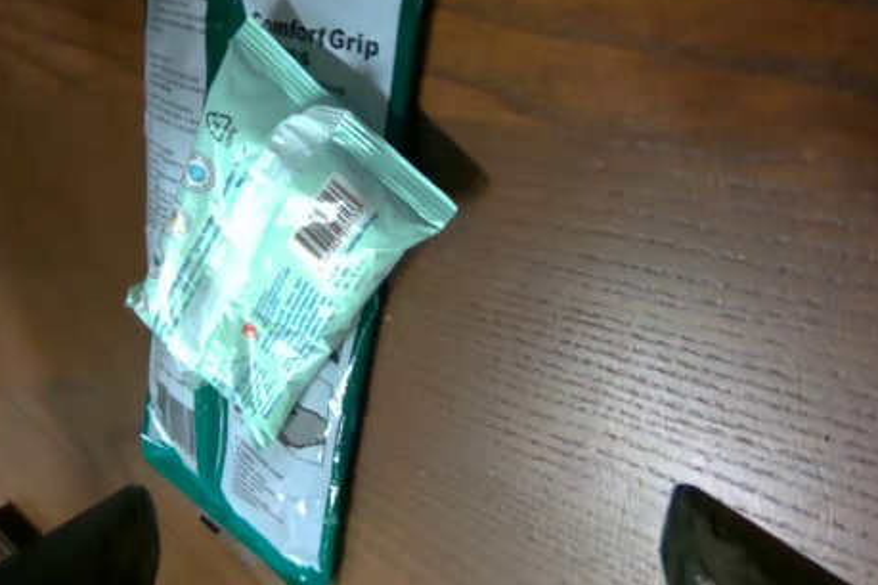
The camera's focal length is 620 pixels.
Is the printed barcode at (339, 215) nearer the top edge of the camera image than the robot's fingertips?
yes
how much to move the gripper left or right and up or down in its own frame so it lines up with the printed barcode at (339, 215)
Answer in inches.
0.8 inches to the left, 0.9 inches up
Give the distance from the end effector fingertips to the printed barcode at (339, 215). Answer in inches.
4.3 inches
